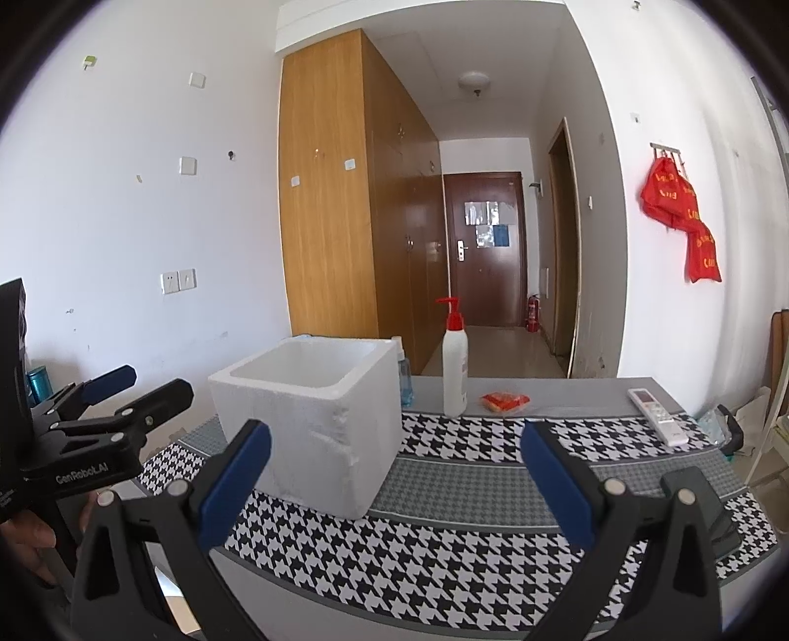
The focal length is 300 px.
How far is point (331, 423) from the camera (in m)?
0.249
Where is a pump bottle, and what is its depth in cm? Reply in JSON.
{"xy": [455, 367], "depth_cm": 46.8}
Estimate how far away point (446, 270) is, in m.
3.725
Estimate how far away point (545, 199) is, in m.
2.701
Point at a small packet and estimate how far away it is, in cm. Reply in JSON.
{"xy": [505, 400], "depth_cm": 48.4}
